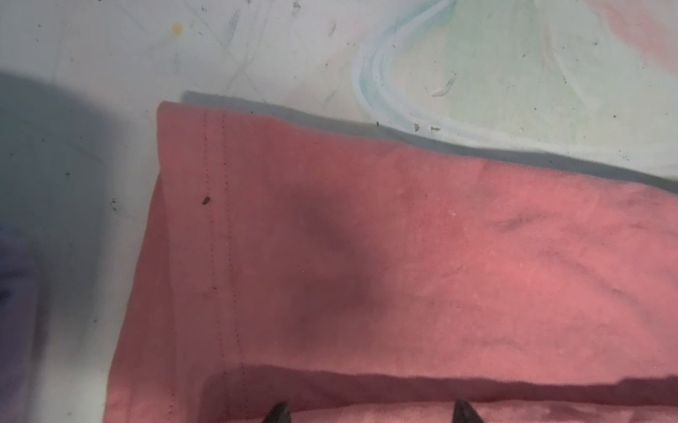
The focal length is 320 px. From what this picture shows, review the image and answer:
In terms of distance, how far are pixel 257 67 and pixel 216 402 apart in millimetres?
128

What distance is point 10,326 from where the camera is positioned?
0.371 feet

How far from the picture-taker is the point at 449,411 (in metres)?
0.121

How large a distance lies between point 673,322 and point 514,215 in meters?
0.099

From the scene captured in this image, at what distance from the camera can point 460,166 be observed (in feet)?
0.442

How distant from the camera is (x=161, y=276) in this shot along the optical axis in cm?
12.9

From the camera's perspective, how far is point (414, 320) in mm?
129

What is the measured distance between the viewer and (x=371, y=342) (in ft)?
0.415

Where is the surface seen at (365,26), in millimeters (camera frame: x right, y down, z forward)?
(13, -79, 149)

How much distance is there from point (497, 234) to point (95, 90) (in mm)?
175

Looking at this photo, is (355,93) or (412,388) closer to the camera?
(412,388)

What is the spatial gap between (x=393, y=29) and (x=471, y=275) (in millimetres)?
112

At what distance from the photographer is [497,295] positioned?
0.132m

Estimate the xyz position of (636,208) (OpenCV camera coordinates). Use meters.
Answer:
(0.146, -0.002, 0.141)

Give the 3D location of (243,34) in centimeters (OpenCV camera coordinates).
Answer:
(-4.0, -7.1, 14.5)

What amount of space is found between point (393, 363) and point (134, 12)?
172mm

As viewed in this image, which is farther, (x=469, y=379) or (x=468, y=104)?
(x=468, y=104)

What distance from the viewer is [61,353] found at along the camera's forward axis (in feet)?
0.420

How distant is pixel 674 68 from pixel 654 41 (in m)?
0.018

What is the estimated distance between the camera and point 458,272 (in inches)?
5.20

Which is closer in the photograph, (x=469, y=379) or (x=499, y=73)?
(x=469, y=379)
